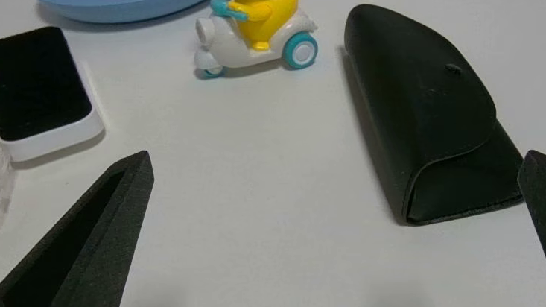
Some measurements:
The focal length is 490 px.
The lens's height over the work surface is 18.6 cm.
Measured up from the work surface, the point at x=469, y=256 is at 0.0 cm.
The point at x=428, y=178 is 3.1 cm above the work surface.
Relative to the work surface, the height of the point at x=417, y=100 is 4.1 cm.
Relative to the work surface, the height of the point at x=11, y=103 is 3.2 cm.
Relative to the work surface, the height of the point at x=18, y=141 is 2.5 cm.
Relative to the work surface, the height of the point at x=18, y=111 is 3.1 cm.
